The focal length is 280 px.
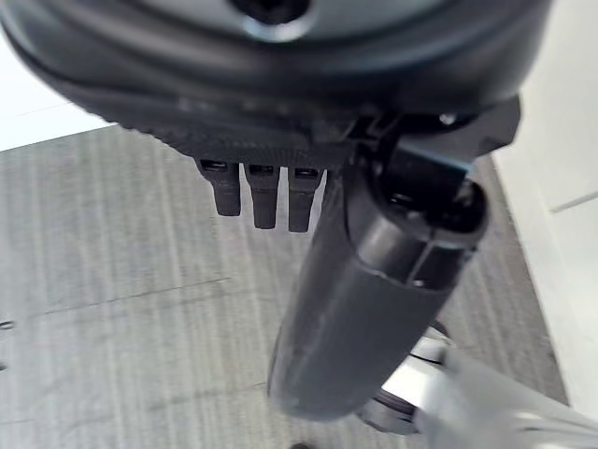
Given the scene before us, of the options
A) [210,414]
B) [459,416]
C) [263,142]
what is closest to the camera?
[263,142]

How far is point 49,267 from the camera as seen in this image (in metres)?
0.80

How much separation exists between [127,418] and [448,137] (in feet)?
3.05

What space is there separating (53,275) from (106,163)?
347 mm

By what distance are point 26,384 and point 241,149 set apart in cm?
109.3

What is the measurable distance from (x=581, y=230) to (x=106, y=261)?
111.8 centimetres

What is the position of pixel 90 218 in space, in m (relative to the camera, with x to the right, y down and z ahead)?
(-0.627, -0.049, 0.807)

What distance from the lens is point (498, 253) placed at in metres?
0.64

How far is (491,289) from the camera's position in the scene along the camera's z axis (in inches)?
24.65

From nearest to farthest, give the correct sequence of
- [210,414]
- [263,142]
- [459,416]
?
[263,142] → [459,416] → [210,414]

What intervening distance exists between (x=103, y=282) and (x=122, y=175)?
30.4 cm

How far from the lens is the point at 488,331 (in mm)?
611

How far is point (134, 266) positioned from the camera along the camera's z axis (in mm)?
770

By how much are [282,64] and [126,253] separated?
35.06 inches

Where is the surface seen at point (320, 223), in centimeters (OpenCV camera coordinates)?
(0.2, -0.3, 6.6)

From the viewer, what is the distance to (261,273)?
28.22 inches

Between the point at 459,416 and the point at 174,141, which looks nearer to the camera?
the point at 174,141

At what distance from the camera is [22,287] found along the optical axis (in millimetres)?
801

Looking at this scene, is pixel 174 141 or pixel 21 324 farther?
pixel 21 324

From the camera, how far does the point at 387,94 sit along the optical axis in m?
0.05

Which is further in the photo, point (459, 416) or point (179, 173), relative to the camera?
point (179, 173)

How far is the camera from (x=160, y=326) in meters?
0.73

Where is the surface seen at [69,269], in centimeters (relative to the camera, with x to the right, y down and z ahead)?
(-67.4, 9.5, 79.3)
